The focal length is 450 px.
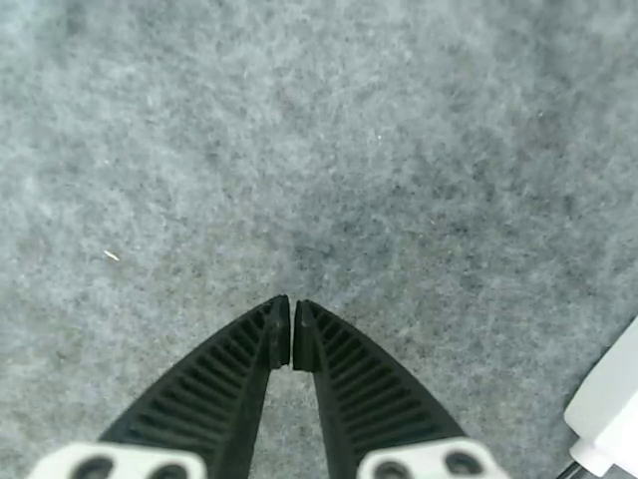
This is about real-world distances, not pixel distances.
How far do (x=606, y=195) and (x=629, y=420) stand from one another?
67mm

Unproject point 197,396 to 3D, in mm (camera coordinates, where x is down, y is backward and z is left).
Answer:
(32, -90, 23)

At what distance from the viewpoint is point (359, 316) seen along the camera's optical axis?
14.0 centimetres

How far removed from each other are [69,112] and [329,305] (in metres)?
0.091

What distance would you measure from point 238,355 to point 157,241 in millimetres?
47

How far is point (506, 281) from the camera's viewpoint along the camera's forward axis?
14.1 centimetres

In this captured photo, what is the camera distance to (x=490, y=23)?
12.4 centimetres

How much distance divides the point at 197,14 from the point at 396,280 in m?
0.093

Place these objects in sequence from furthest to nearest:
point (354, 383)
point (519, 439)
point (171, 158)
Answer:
point (519, 439), point (171, 158), point (354, 383)

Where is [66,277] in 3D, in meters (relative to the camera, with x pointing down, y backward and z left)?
(0.012, -0.132, 0.072)

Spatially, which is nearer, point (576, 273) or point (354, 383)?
point (354, 383)

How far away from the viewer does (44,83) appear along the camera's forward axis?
0.392ft

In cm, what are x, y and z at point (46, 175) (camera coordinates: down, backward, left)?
(-1.7, -12.5, 7.4)

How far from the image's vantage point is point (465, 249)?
0.452ft

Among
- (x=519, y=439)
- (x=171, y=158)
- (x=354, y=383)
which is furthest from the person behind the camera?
(x=519, y=439)

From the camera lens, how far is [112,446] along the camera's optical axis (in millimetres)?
74

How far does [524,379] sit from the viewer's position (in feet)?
0.489

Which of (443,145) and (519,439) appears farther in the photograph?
(519,439)

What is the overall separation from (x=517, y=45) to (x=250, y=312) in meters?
0.103

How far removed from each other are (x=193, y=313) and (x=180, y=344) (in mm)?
11

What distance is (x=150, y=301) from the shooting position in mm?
135

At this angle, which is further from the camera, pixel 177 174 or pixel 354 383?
pixel 177 174

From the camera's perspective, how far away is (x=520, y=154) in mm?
132
